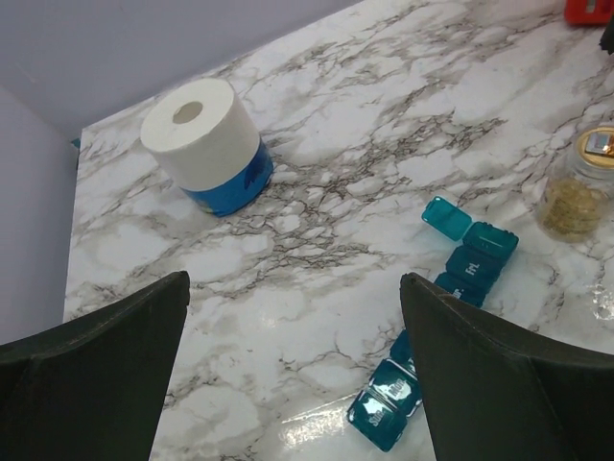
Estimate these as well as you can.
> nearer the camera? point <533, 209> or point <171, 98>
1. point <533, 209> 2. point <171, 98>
1. point <533, 209>
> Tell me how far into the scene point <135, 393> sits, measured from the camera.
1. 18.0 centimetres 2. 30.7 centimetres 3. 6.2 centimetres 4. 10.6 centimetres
4. 10.6 centimetres
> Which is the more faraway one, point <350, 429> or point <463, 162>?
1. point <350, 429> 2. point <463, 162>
2. point <463, 162>
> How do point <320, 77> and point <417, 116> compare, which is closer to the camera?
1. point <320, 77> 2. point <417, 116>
2. point <417, 116>
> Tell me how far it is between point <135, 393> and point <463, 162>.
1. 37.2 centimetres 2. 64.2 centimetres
1. 37.2 centimetres
